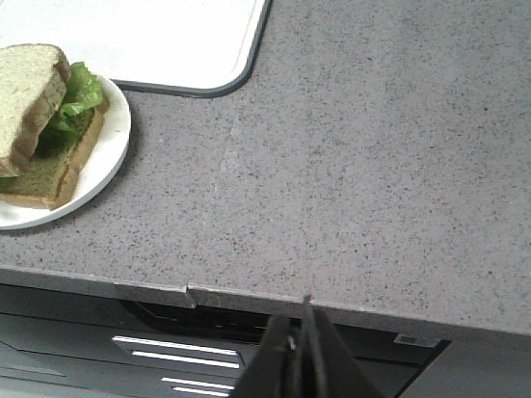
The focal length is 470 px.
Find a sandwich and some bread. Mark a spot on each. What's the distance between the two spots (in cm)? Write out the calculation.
Sandwich: pixel (46, 103), depth ~ 37.8 cm
Bread: pixel (31, 72), depth ~ 39.3 cm
Offset across the image ~ 3.5 cm
Depth offset = 39.3 - 37.8 = 1.5 cm
Straight-line distance = sqrt(offset across the image**2 + depth offset**2) = sqrt(3.5**2 + 1.5**2) = 3.8 cm
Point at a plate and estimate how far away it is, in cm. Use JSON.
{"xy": [3, 216], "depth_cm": 39.6}
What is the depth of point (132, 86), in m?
0.471
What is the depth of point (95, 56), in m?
0.493
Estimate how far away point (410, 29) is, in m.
0.513
